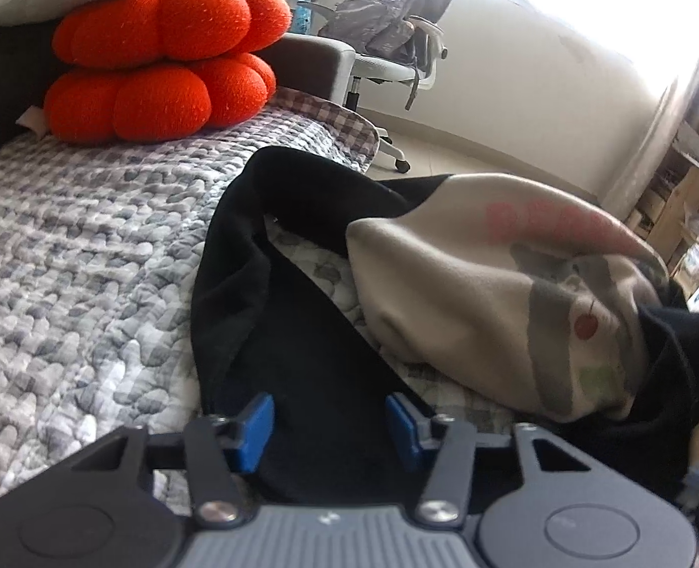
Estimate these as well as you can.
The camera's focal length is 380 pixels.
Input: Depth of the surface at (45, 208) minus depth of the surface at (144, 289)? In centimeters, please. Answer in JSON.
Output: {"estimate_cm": 6.0}
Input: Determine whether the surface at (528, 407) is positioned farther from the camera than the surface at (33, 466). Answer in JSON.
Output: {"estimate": true}
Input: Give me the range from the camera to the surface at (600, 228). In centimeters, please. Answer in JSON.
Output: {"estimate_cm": 20.9}
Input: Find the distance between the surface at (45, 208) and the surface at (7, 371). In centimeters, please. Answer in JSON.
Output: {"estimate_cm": 19.2}
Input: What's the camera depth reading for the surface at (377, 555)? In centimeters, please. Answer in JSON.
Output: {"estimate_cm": 4.7}
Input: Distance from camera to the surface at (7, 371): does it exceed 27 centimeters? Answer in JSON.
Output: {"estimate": false}
